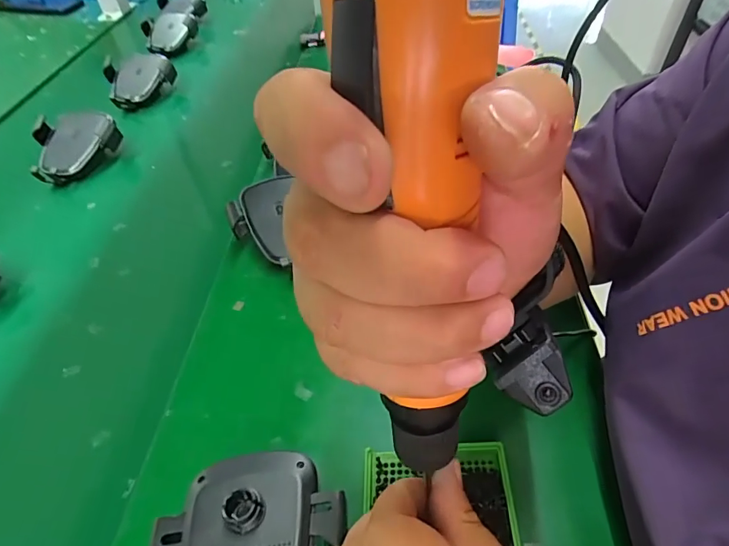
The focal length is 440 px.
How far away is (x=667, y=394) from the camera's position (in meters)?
0.216

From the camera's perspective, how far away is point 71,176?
0.557 m

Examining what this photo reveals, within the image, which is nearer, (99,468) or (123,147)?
(99,468)

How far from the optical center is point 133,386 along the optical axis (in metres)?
0.376

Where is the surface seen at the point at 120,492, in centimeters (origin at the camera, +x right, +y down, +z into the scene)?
(-16.5, 15.1, 31.7)

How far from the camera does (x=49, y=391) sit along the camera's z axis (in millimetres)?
379

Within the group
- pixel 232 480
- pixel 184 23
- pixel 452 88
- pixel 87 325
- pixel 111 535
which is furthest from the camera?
pixel 184 23

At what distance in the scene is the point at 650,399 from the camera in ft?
0.738

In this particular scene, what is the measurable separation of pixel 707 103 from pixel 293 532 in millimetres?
302

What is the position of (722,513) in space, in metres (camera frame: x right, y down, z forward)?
(0.161, 0.108, 0.182)

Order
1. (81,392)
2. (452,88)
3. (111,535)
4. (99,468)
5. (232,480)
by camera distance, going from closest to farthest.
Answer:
(452,88), (232,480), (111,535), (99,468), (81,392)

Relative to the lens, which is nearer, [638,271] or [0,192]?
[638,271]

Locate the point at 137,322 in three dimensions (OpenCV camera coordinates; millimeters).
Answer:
(-201, 45, 414)

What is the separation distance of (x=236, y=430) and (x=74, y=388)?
15.0 centimetres

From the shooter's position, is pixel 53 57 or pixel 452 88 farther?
pixel 53 57

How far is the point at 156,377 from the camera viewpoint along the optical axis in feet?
1.240

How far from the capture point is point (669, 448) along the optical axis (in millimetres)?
212

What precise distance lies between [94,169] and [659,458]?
0.644 metres

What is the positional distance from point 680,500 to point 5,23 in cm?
119.6

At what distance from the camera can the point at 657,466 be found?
0.715ft

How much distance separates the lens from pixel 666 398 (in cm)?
21.7

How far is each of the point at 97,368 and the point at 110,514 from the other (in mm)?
127

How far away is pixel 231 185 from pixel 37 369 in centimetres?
27.0
